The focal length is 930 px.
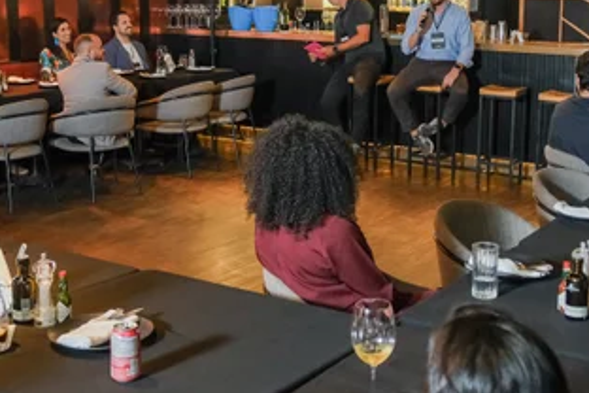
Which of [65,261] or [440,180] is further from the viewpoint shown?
[440,180]

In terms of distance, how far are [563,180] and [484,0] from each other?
7786mm

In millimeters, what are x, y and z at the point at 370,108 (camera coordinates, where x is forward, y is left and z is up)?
(8917, -744, 854)

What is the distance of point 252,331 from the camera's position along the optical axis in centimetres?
258

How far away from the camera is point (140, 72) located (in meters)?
9.11

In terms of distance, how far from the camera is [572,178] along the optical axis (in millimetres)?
4425

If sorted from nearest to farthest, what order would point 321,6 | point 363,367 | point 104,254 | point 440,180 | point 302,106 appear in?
1. point 363,367
2. point 104,254
3. point 440,180
4. point 302,106
5. point 321,6

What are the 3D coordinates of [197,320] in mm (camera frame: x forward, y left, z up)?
(2653, 269, -341)

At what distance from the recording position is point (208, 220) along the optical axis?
270 inches

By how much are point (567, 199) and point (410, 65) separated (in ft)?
14.2

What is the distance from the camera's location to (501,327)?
134 centimetres

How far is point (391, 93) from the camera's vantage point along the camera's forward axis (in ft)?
27.6

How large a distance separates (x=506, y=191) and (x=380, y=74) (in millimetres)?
1877

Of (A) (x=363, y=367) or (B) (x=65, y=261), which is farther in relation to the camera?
(B) (x=65, y=261)

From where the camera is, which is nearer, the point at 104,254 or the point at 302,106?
the point at 104,254

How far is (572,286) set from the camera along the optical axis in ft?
8.40

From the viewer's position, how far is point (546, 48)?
26.2ft

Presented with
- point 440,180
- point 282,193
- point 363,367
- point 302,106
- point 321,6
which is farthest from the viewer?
point 321,6

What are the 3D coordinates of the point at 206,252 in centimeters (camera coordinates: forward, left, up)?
(606, 56, -35)

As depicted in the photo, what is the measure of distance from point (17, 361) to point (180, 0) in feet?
31.5

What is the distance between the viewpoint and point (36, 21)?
33.1 ft

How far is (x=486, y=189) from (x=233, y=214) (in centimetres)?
221

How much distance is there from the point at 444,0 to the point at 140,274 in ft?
19.2
